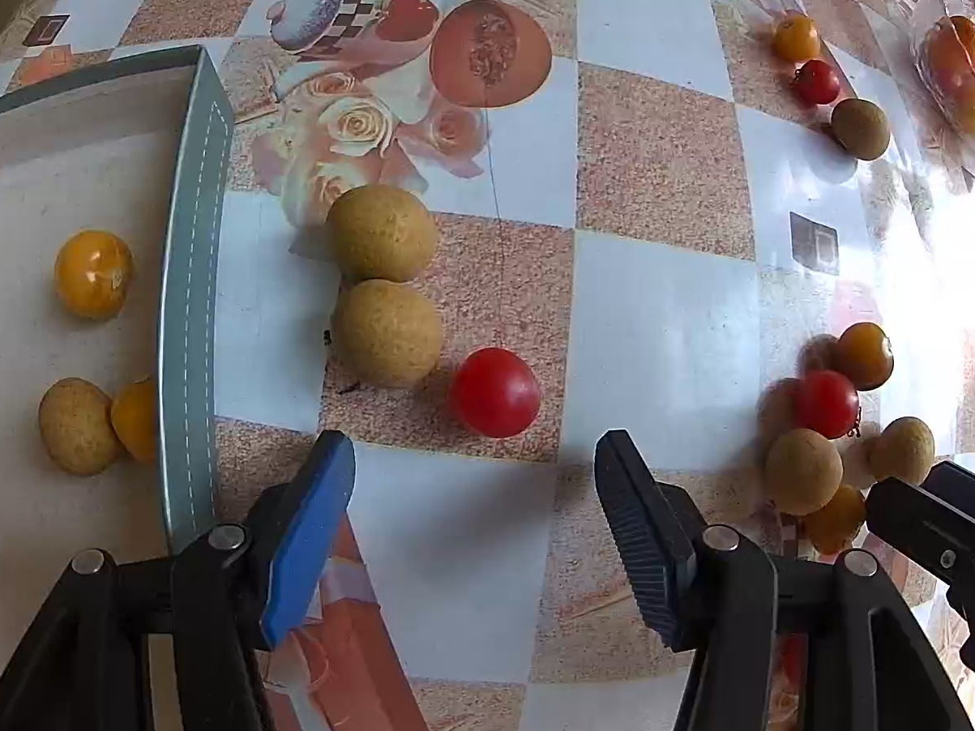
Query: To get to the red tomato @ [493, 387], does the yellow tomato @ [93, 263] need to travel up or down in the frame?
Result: Down
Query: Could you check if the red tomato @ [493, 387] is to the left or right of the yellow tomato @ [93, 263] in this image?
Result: Right
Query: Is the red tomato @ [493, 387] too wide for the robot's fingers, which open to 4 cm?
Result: No
